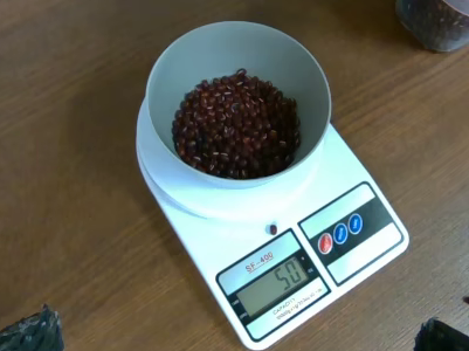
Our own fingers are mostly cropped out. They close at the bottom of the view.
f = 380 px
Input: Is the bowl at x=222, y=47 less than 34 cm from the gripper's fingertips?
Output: Yes
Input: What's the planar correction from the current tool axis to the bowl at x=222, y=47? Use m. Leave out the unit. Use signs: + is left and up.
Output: (0.016, 0.053)
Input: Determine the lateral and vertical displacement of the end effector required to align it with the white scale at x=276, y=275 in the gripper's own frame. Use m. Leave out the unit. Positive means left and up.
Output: (-0.024, -0.096)
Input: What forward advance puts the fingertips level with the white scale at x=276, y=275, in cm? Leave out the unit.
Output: 15.6
